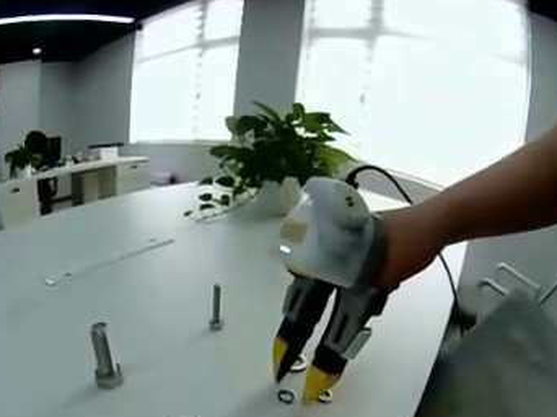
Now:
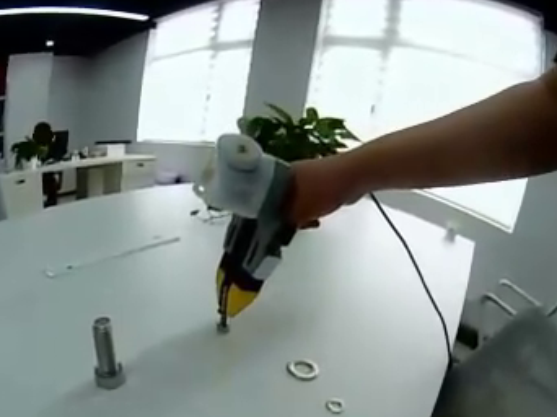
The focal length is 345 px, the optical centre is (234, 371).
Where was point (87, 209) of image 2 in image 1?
[83, 215]
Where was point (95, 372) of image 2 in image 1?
[95, 374]
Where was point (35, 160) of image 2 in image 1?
[29, 168]
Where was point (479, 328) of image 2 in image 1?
[476, 311]
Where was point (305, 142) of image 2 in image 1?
[292, 137]
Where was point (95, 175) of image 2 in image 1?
[90, 179]
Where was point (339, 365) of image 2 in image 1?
hidden
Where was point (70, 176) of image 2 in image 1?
[65, 182]
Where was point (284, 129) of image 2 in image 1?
[271, 126]
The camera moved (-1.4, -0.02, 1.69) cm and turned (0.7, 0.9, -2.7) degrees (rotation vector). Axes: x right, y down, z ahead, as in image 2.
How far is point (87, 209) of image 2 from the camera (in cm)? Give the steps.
In image 1: (83, 215)
Lens distortion: too large to triangulate
Depth by eye ≈ 92.3 cm
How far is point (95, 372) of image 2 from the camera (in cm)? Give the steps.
In image 1: (95, 374)
Lens distortion: too large to triangulate
Depth by eye ≈ 33.4 cm
